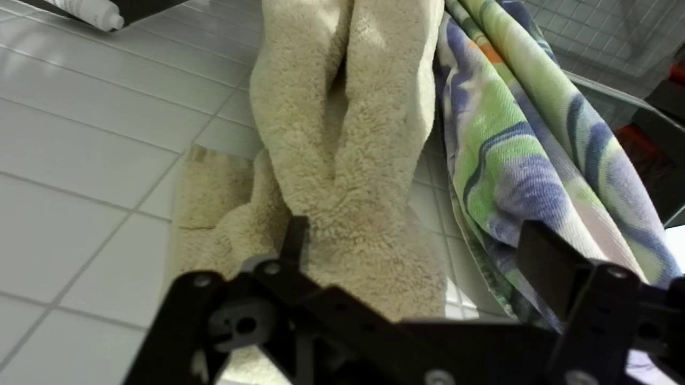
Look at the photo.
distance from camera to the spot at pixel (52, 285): 191 mm.
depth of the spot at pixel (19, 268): 193 mm.
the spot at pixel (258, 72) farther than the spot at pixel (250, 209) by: 49 mm.
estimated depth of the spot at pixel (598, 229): 219 mm.
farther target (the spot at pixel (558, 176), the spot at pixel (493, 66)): The spot at pixel (493, 66).
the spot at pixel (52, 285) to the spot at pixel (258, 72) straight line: 160 mm.
